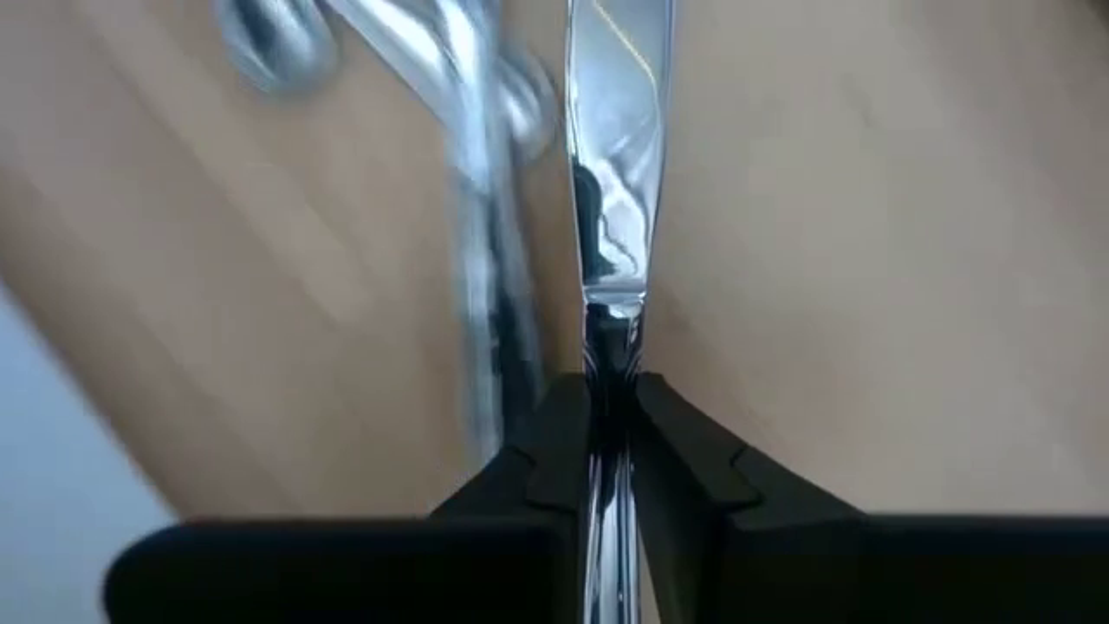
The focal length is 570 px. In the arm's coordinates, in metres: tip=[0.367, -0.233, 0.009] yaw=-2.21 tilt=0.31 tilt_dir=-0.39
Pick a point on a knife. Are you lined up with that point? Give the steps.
Knife: at (610, 174)
Where the gripper would land: (604, 395)
Gap right in the picture ≈ 0.000 m
Gap up in the picture ≈ 0.045 m
Picture right, in the arm's axes = (cos(yaw), sin(yaw)) = (cos(-2.21), sin(-2.21)) = (-0.597, -0.803)
Picture up, in the arm's axes = (-sin(yaw), cos(yaw)) = (0.803, -0.597)
Move = gap right · picture right + gap up · picture up = 0.000 · (-0.597, -0.803) + 0.045 · (0.803, -0.597) = (0.036, -0.027) m
Target = tip + move = (0.367, -0.233) + (0.036, -0.027) = (0.403, -0.260) m
Distance to move = √(0.036² + (-0.027)²) = 0.045 m
Lined up (within 0.02 m)? 0.045 ≥ 0.02, so no
